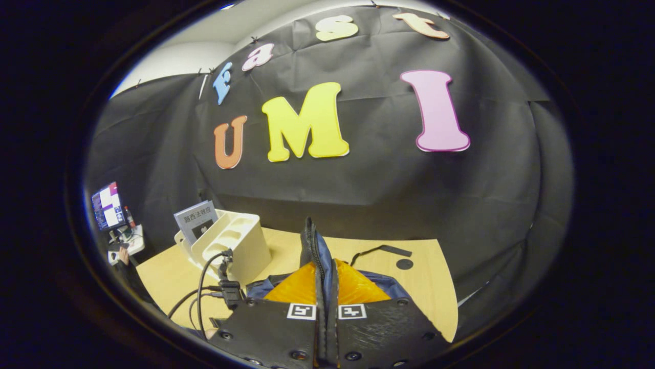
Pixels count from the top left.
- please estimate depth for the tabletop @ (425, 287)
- That's 33.2 cm.
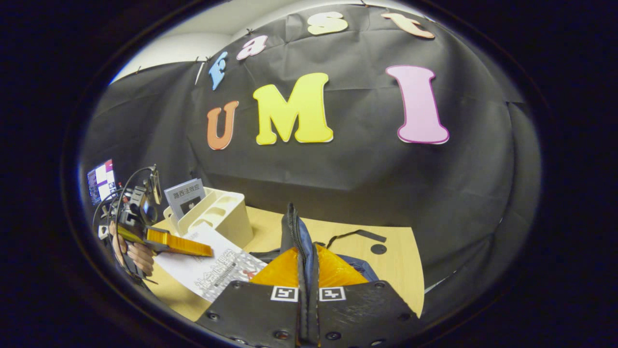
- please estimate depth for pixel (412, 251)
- That's 39.4 cm.
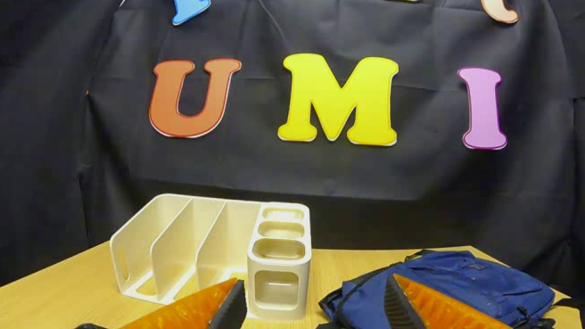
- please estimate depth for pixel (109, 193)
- That's 85.6 cm.
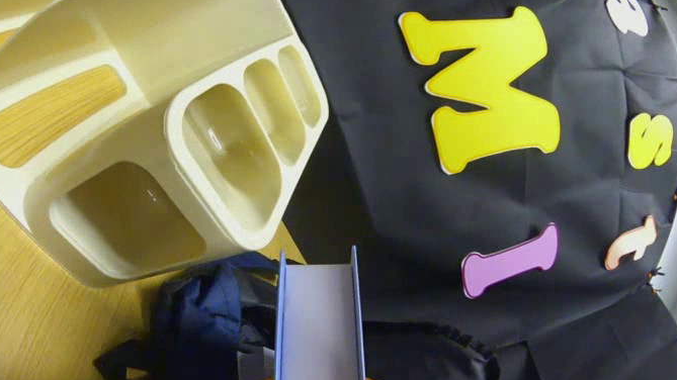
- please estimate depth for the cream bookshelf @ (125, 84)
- That's 26.7 cm.
